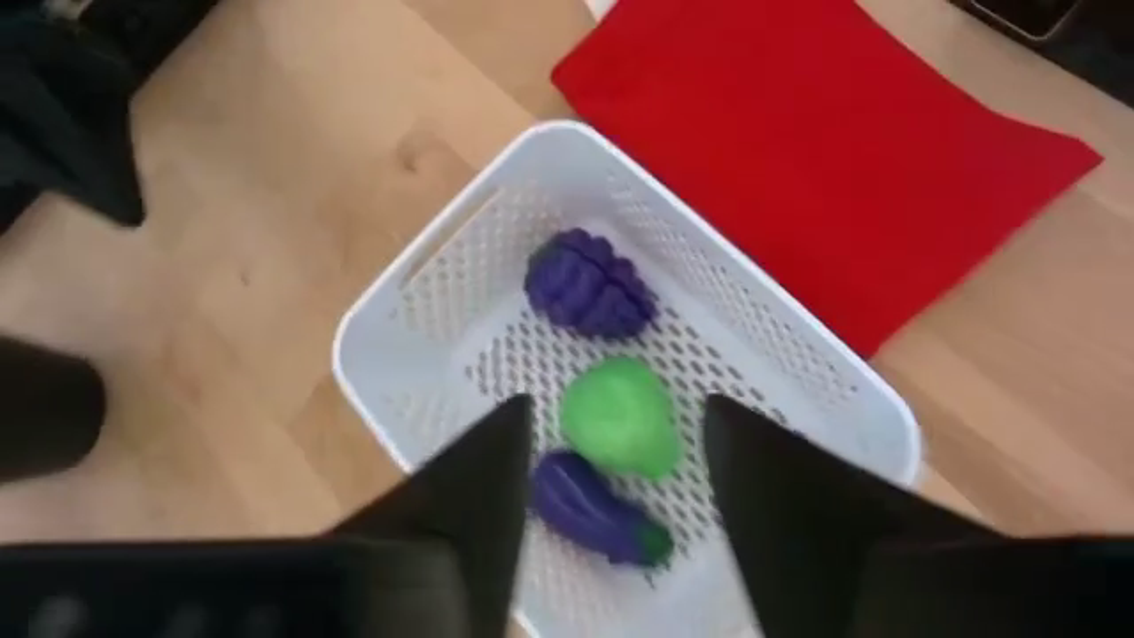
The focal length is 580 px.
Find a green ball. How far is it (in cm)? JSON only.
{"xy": [621, 417], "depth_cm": 23.9}
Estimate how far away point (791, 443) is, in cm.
8.3
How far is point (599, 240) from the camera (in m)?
0.255
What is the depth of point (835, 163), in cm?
26.4
